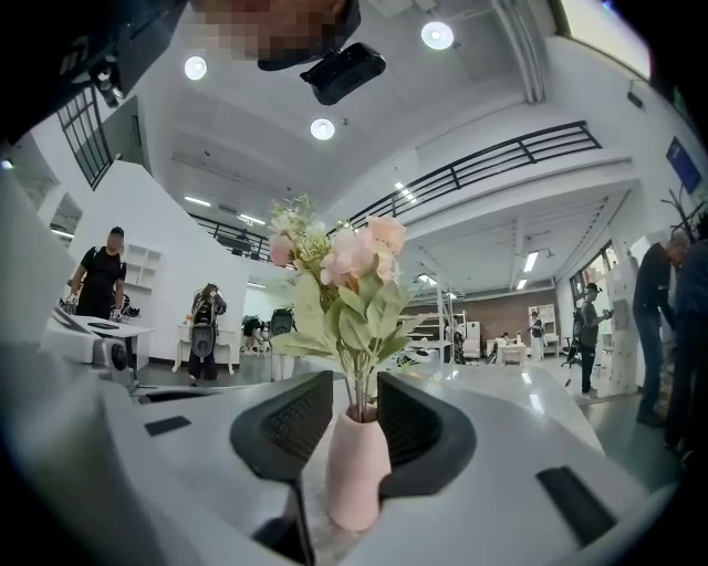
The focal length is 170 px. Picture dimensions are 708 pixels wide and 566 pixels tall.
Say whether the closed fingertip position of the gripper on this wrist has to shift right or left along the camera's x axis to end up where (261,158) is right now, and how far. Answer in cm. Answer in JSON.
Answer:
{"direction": "left", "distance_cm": 295.9}

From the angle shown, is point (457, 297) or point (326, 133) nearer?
point (326, 133)

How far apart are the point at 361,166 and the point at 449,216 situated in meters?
3.261

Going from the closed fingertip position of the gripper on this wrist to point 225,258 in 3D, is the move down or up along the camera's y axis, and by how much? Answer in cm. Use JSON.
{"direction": "up", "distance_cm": 65.4}

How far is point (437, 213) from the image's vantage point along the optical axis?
217.2cm

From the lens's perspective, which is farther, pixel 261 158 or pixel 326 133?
pixel 261 158

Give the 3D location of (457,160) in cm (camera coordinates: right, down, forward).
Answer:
(172.1, -212.3, 213.7)

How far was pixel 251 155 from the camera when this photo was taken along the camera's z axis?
404.0 centimetres

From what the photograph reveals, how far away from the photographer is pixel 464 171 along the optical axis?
6.951 ft

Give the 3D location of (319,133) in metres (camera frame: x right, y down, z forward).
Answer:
(-0.732, -3.252, 2.743)

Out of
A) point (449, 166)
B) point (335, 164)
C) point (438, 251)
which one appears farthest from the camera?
point (335, 164)

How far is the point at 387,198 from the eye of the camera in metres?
3.216

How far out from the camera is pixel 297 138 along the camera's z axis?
3671mm

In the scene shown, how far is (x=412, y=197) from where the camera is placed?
2972mm

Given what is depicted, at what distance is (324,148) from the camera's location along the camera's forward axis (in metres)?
3.975

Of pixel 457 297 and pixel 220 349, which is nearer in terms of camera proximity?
pixel 220 349

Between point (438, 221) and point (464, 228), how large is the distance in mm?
401

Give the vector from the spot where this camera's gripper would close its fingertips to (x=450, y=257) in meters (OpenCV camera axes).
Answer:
(2.144, -0.738, 3.274)

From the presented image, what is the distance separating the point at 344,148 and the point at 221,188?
520.7 centimetres

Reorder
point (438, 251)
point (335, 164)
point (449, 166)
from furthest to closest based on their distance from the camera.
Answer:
point (335, 164)
point (438, 251)
point (449, 166)

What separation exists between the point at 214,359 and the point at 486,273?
635.6cm

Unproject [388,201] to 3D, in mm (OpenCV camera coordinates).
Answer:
(854, -2124, 3815)

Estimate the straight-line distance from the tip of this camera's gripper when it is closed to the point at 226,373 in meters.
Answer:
3.404

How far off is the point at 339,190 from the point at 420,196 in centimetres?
301.2

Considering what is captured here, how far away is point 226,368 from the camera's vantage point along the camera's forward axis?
8.080 ft

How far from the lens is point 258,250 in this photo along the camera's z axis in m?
4.925

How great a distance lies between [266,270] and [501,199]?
539.9 centimetres
